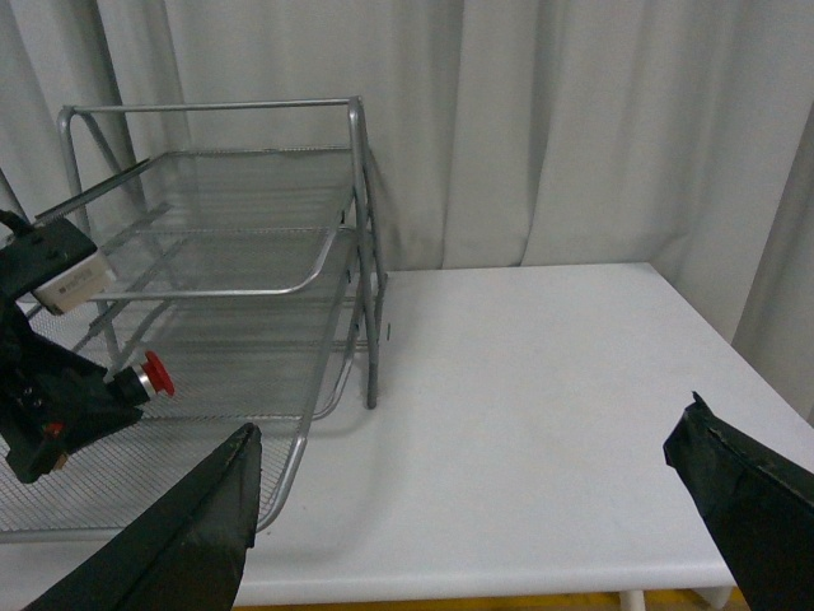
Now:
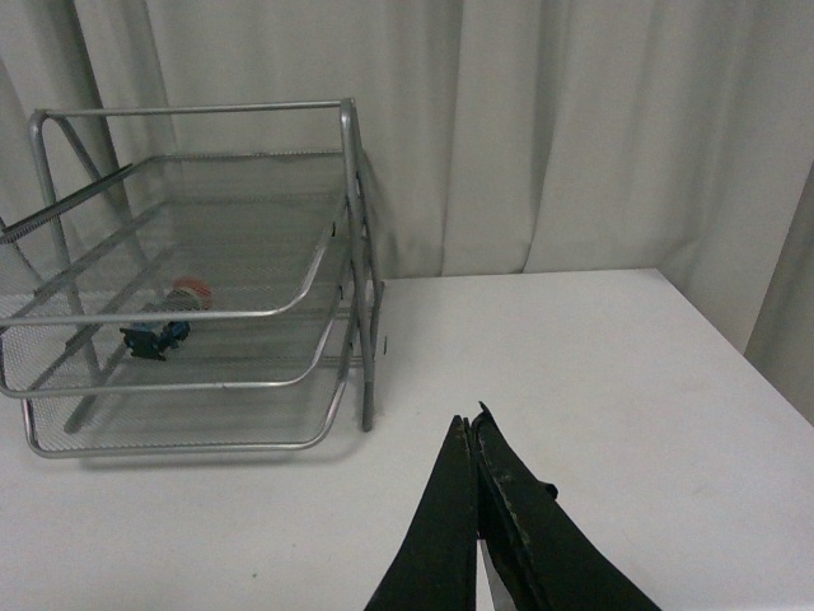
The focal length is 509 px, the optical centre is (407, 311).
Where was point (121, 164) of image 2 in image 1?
[139, 159]
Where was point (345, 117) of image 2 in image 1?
[353, 115]
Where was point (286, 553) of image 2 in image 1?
[297, 514]
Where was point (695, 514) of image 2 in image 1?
[675, 483]
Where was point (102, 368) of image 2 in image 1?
[121, 351]
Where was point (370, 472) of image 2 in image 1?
[375, 445]
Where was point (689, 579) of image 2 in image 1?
[668, 538]
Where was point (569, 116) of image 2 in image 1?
[564, 115]
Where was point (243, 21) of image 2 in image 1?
[257, 23]
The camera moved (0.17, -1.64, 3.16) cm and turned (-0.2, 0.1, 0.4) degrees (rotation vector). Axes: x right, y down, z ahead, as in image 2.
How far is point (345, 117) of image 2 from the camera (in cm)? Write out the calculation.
Match in image 1: (353, 115)
Lens distortion: small
With the camera's turn undone = (353, 115) rotated by (0.2, -0.1, -0.4) degrees = (351, 113)
Shift in x = 351 - 345 = 6 px, too small to triangulate
Estimated depth ≈ 43.0 cm
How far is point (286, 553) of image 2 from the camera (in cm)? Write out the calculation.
Match in image 1: (297, 514)
Lens distortion: small
With the camera's turn undone = (297, 514) rotated by (0.2, -0.1, -0.4) degrees = (298, 513)
Shift in y = 513 - 553 = -40 px
Pixels from centre = 513 - 311 = 202 px
Depth = (focal length · move down - pixels from centre · move ahead) / shift = (509 · (-1.64) - 202 · 3.16) / (-40) = (-834.76 - 638.32) / (-40) = -1473.08 / (-40) = 36.8 cm
